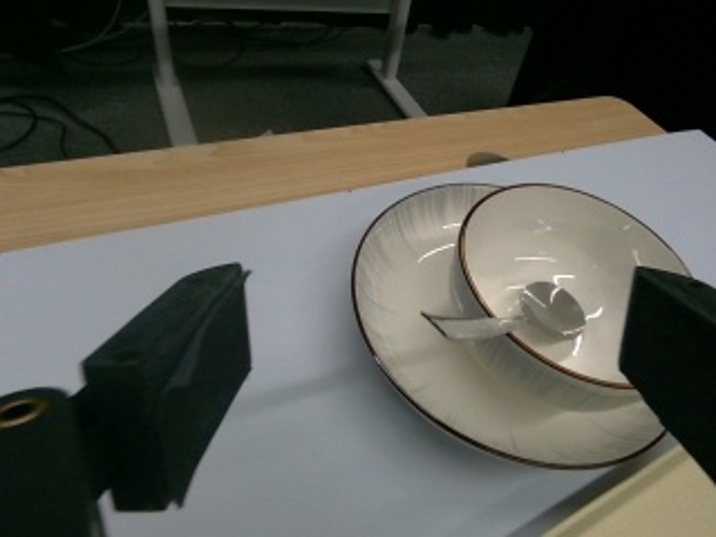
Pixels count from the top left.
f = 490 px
Prompt: For this image, determine the depth of the spoon handle. Use centimetres. Answer in a sentence.
Response: I'd say 20.0 centimetres.

Prompt: The bowl is how far from the camera? Use centimetres. Tell me briefly.
Response: 24.8 centimetres.

Prompt: Work out how far point (634,470) is from the camera's viewpoint. Use centimetres. Tell me briefly.
Response: Approximately 22.5 centimetres.

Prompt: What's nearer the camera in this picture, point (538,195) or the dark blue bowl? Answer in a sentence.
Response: The camera can't see the dark blue bowl from here.

Prompt: Estimate how far from the lens point (663,453) is. Use centimetres. Answer in a sentence.
Response: I'd say 22.5 centimetres.

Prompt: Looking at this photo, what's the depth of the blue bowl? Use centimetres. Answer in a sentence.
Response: This photo doesn't show any blue bowl.

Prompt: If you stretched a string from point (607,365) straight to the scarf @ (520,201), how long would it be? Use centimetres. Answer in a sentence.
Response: I can't see the scarf here.

